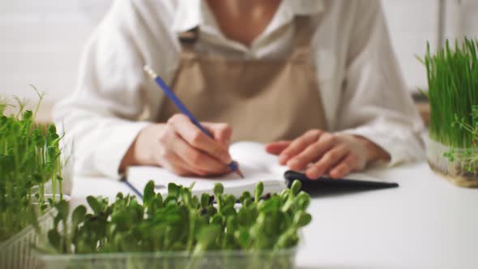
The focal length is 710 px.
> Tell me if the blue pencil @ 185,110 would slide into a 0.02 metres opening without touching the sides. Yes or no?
yes
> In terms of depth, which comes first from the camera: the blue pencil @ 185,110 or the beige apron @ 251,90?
the blue pencil
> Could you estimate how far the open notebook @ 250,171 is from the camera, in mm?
786 millimetres
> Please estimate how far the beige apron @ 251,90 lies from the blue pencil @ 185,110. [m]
0.207 metres
